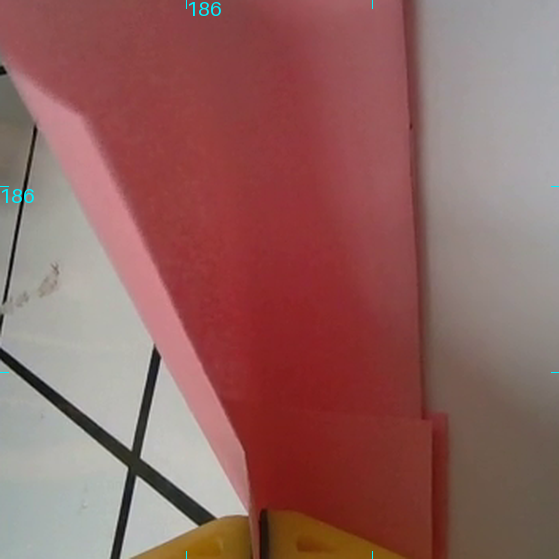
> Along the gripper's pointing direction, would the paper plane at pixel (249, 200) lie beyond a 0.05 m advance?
No
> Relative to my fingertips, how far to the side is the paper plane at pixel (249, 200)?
Left: 0.002 m
